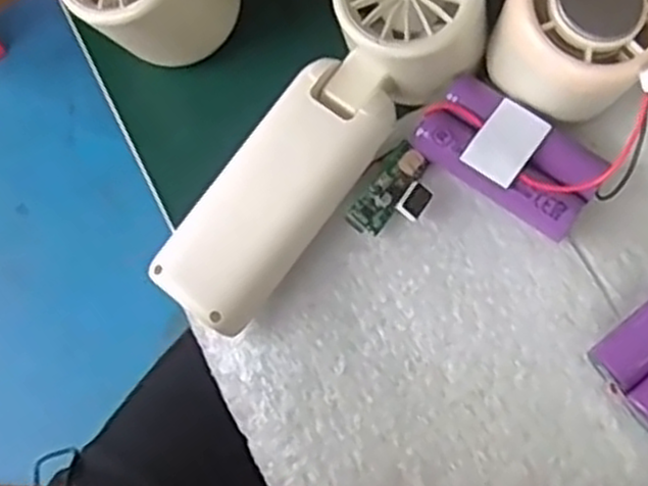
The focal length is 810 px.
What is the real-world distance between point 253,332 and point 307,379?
2.7 centimetres

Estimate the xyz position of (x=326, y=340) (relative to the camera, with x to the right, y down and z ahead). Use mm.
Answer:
(1, 35, 301)

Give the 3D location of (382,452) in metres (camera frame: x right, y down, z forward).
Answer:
(0.021, 0.072, 0.286)

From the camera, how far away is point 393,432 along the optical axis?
0.946ft

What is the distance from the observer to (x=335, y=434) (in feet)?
0.955

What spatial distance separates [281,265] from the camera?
11.60 inches

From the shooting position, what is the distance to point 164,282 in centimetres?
29.7

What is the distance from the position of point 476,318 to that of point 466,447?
0.147 ft

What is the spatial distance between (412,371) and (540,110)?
0.350 ft

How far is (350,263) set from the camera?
306 millimetres

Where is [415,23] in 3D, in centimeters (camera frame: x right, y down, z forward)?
(3.3, -7.9, 28.4)

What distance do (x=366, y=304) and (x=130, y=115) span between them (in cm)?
13.8

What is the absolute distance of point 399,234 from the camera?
304 millimetres

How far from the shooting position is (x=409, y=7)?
0.284 m

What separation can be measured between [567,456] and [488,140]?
0.370ft

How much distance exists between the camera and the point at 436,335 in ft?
0.971

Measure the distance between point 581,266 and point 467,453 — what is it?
0.078 metres

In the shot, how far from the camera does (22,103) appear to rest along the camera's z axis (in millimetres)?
1207
